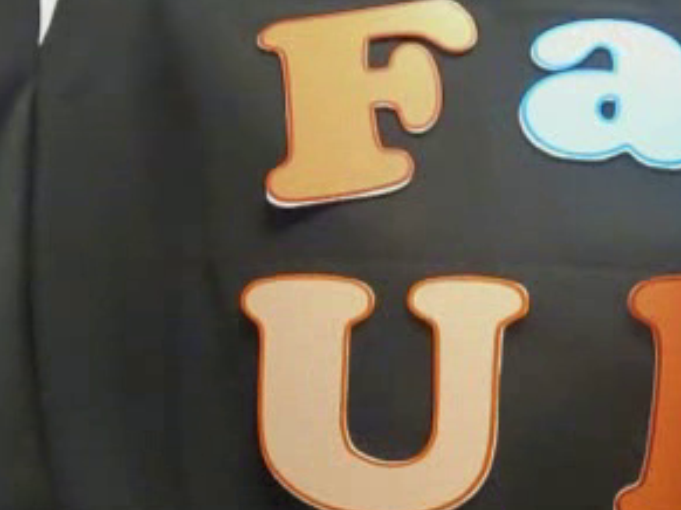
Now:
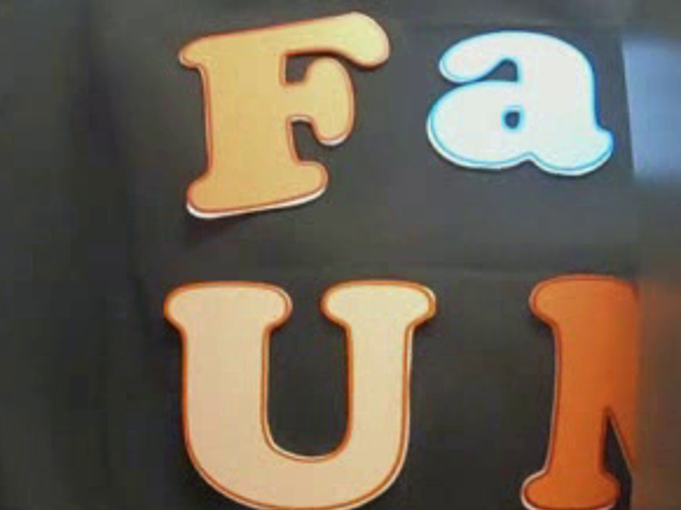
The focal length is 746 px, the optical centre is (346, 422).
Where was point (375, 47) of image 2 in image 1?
[463, 33]
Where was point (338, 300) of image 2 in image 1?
[424, 296]
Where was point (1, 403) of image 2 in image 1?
[67, 397]
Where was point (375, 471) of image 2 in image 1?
[460, 477]
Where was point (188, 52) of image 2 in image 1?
[266, 36]
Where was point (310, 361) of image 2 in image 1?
[393, 360]
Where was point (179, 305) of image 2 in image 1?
[255, 298]
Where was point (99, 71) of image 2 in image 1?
[174, 54]
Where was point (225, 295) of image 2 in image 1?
[305, 289]
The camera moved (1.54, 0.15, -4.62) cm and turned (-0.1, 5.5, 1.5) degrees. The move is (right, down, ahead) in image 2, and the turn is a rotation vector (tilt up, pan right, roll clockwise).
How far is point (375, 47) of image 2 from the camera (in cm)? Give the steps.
In image 1: (463, 33)
Lens distortion: too large to triangulate
Estimated depth ≈ 85.7 cm
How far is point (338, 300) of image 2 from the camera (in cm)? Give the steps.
In image 1: (424, 296)
Lens distortion: too large to triangulate
Estimated depth ≈ 86.7 cm
